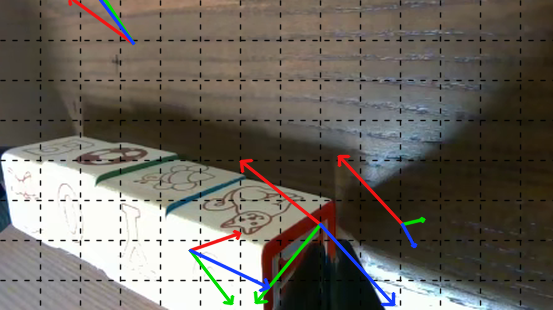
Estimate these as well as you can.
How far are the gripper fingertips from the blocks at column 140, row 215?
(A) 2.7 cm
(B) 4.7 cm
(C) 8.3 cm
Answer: B
